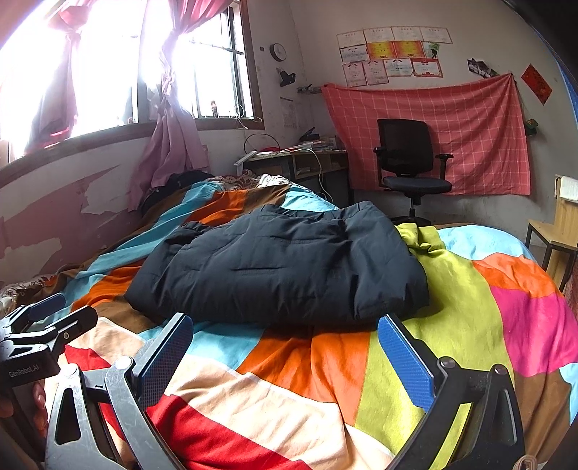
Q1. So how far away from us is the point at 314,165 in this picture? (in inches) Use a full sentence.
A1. In this image, the depth of the point at 314,165 is roughly 50.1 inches.

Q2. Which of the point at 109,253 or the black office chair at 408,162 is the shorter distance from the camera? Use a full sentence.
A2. Of the point at 109,253 and the black office chair at 408,162, the one in front from the camera's view is the point at 109,253.

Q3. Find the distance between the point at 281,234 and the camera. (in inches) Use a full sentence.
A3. The camera sees the point at 281,234 at a depth of 14.4 inches.

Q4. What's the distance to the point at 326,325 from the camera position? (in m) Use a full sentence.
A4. In this image, the depth of the point at 326,325 is roughly 0.308 metres.

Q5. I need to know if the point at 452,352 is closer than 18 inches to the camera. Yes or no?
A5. yes

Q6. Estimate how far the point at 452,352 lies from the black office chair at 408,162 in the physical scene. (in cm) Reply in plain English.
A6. Straight-line distance, the black office chair at 408,162 to the point at 452,352: 169.4 centimetres.

